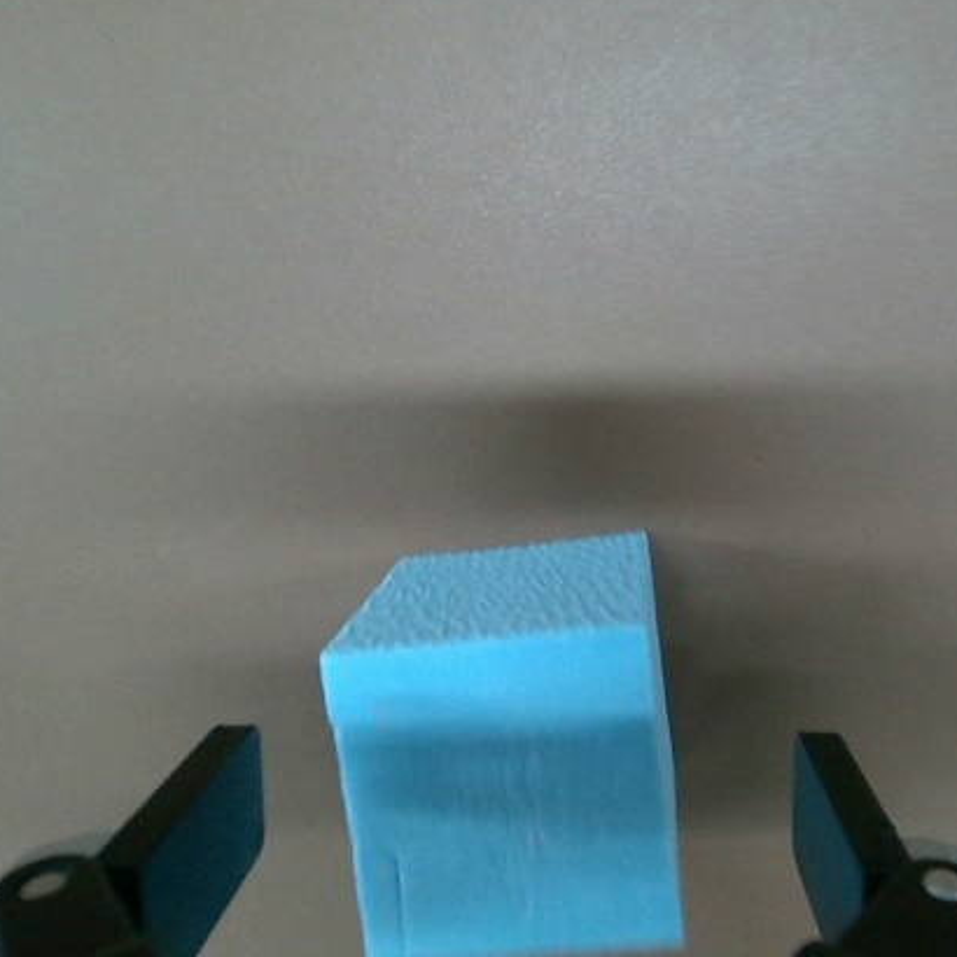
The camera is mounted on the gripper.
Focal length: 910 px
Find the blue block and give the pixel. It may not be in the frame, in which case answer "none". <505, 771>
